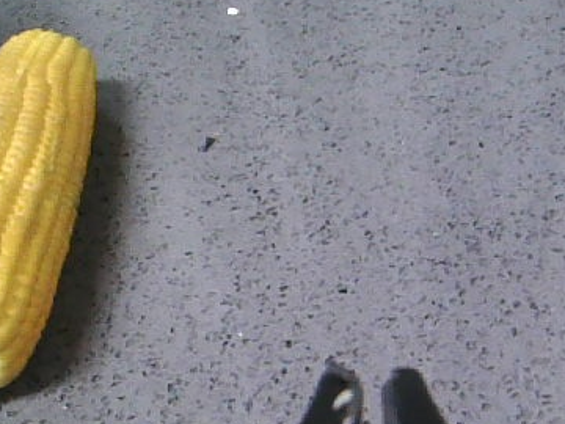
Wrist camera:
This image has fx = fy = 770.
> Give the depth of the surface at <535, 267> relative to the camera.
approximately 25 centimetres
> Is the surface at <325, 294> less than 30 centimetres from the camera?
yes
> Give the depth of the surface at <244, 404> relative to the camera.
approximately 23 centimetres
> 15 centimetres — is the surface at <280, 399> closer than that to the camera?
no
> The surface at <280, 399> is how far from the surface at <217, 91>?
approximately 15 centimetres
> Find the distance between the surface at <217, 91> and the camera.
approximately 33 centimetres
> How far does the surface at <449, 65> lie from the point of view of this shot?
approximately 32 centimetres
